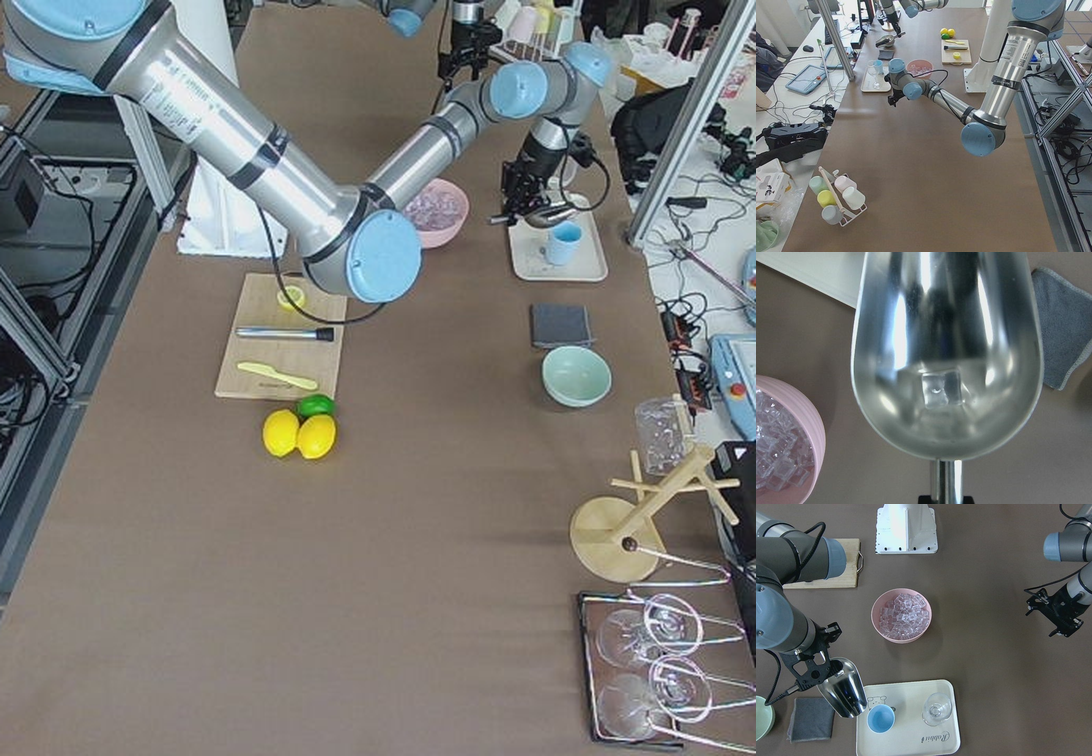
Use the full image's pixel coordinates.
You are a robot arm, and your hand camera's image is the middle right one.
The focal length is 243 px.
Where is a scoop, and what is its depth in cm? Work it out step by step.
Location: (945, 320)
Edge pixels: (851, 378), (1043, 378)
Size in pixels = 1043 - 851 = 192 px
True size: about 11.8 cm
Distance from the camera = focal length * true size / size in pixels = 243 * 11.8 / 192 = 14.9 cm
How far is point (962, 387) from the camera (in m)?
0.154
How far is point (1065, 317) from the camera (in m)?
0.319
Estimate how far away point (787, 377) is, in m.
0.366
